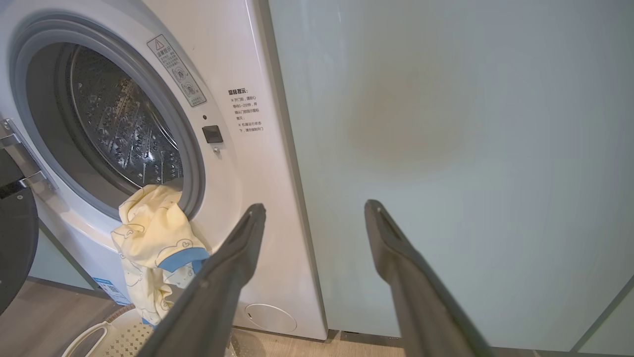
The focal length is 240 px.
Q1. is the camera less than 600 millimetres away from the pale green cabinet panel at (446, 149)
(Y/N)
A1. Y.

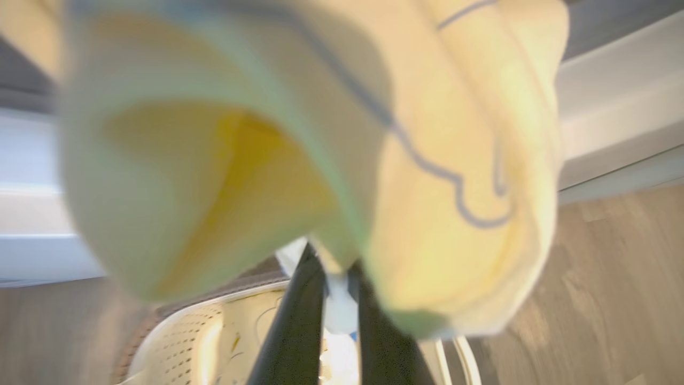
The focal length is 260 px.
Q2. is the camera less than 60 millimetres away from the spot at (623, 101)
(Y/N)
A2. N.

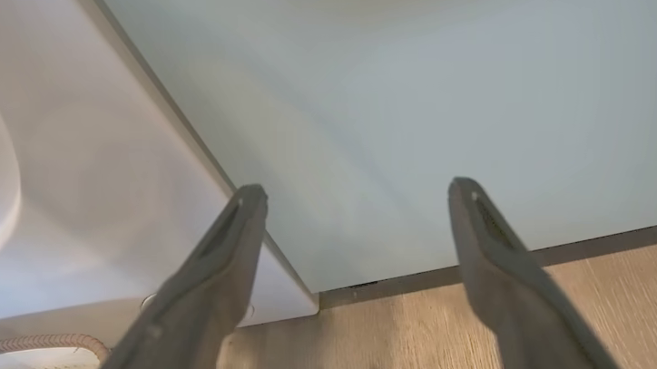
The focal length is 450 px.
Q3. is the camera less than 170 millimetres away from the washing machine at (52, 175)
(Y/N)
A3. N.

